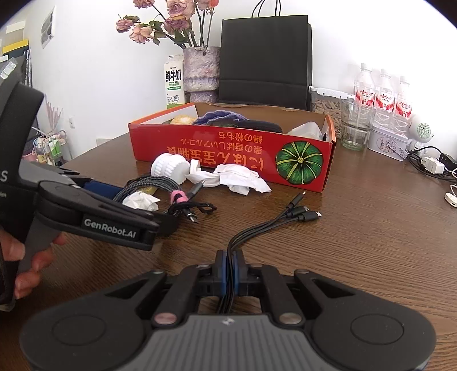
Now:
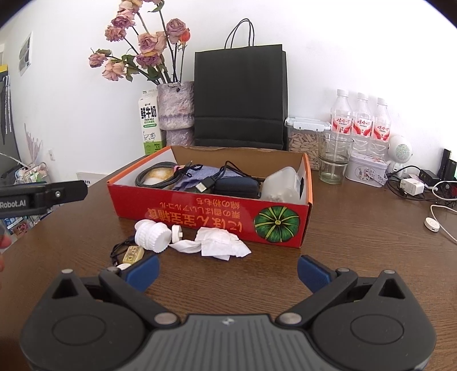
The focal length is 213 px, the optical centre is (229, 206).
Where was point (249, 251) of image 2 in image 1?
[269, 189]
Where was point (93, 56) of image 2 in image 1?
[120, 21]
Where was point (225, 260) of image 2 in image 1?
[244, 195]
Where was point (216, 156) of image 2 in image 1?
[240, 112]
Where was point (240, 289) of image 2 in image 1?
[257, 220]
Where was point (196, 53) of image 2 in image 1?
[224, 21]
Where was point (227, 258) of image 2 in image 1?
[246, 193]
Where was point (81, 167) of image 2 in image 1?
[101, 133]
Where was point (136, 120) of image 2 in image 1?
[160, 84]
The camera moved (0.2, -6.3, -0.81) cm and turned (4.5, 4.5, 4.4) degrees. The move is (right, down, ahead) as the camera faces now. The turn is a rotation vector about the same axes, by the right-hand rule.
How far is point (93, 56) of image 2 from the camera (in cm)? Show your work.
Same point in image 1: (120, 21)
Lens distortion: too large to triangulate
Depth ≈ 45.0 cm
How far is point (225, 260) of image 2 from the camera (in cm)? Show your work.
Same point in image 1: (244, 195)
Lens distortion: small
Without the rotation = (244, 195) rotated by (-4.5, -4.5, -4.4) degrees = (227, 211)
Parallax in y = 211 − 260 = -49 px
Pixels from centre = 211 − 206 = 5 px
Depth = (focal length × move down − pixels from centre × move ahead) ÷ parallax = (213 × (-6.3) − 5 × (-0.81)) ÷ (-49) = (-1341.9 − (-4.05)) ÷ (-49) = -1337.85 ÷ (-49) = 27.3 cm
